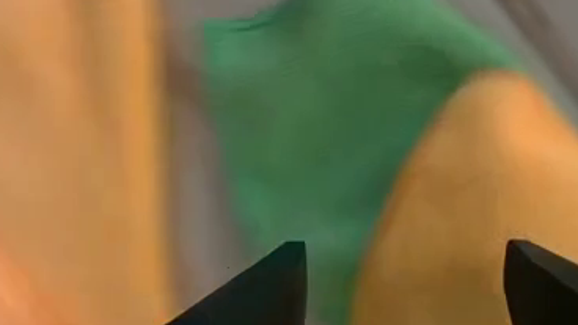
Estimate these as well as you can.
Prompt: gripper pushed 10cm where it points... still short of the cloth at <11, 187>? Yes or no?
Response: No

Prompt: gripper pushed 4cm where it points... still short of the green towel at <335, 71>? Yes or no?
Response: Yes

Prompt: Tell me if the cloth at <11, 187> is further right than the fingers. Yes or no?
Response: No

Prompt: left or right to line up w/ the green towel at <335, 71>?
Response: Left, I think.

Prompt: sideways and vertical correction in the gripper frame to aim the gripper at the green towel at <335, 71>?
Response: Move the gripper 1.9cm to the left and 3.1cm up.

